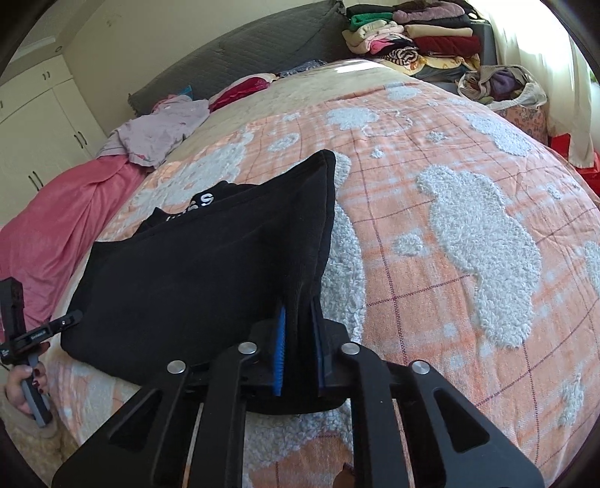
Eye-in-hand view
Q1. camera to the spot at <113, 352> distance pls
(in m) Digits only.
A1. 0.148

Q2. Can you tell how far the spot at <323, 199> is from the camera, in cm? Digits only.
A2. 16.8

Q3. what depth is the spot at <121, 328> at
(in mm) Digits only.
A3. 167

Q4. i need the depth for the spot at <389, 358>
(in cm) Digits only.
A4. 10.7

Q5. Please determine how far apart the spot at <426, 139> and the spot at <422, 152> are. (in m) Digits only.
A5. 0.036

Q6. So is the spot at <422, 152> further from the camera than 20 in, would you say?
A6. Nope

